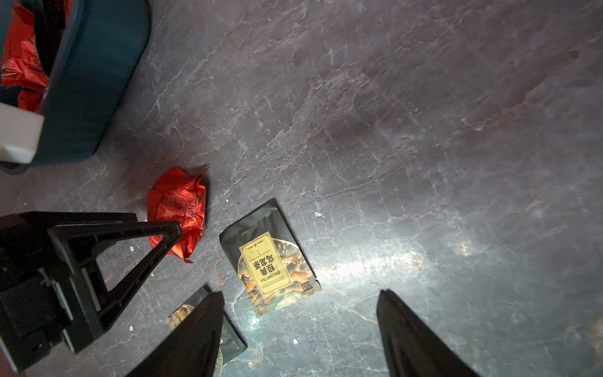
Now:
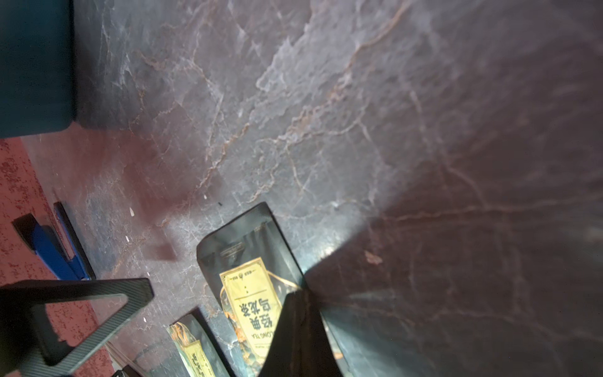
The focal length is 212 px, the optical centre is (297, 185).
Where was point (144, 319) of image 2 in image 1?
[131, 328]
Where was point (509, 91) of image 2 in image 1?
[349, 154]
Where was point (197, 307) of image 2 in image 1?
[206, 284]
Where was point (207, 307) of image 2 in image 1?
[216, 279]
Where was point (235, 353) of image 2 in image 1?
[237, 308]
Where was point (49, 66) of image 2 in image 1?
[99, 118]
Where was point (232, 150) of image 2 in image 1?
[250, 173]
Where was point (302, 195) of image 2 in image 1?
[287, 192]
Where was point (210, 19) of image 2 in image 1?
[244, 115]
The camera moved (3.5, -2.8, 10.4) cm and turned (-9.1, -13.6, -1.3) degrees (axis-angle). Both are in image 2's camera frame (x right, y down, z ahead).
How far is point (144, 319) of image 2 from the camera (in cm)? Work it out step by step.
Match in image 1: (131, 328)
Lens distortion: small, but non-square pixels can throw off triangulation
Estimated depth ≈ 26.8 cm
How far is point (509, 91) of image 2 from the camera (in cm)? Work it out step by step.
Match in image 1: (349, 154)
Lens distortion: small, but non-square pixels can throw off triangulation
Estimated depth ≈ 4.6 cm
